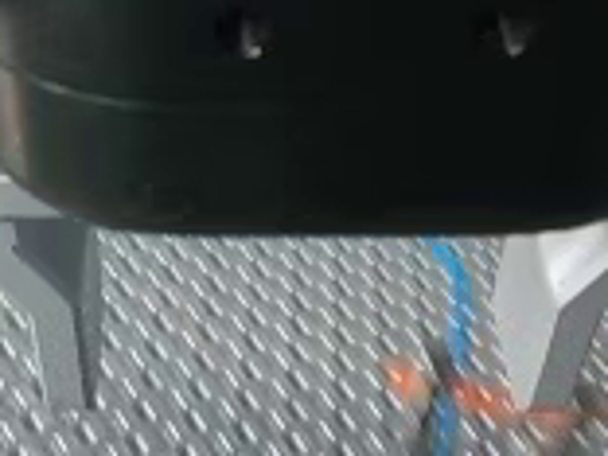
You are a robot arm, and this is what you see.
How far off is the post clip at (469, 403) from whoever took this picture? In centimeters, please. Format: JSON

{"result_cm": 50.7}

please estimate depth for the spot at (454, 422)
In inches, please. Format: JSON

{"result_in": 19.4}

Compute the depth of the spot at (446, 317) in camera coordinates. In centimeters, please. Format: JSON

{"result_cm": 56.1}

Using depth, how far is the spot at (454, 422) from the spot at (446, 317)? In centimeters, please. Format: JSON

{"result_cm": 7.8}

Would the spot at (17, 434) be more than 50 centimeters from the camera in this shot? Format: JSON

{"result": false}

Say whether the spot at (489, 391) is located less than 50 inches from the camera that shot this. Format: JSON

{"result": true}

